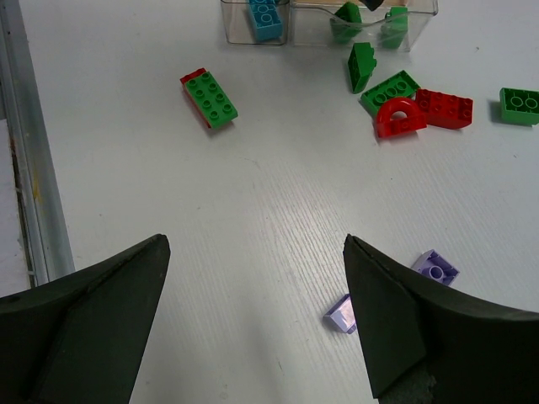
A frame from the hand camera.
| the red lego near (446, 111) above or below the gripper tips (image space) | above |
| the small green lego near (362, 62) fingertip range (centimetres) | 30.5 |
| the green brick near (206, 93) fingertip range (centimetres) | 25.9 |
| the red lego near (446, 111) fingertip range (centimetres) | 31.8 |
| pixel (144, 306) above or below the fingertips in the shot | below |
